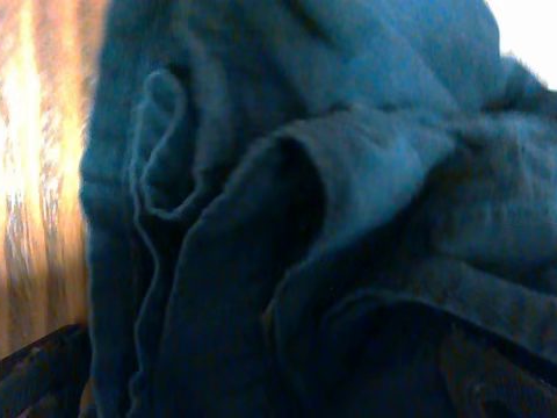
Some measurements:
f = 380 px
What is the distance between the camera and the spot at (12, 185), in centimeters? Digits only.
8.2
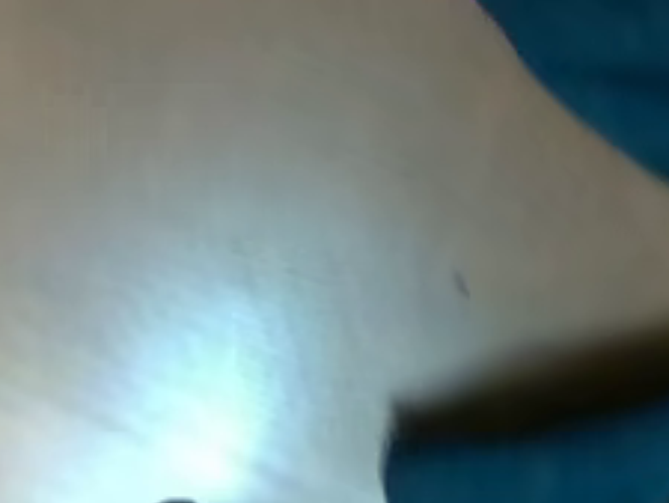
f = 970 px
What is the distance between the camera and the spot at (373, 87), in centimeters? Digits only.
29.4
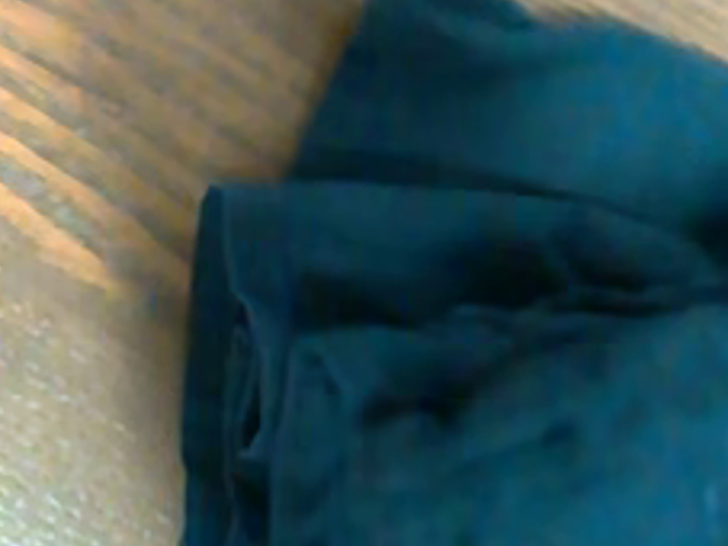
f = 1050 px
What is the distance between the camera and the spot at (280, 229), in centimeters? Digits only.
25.9
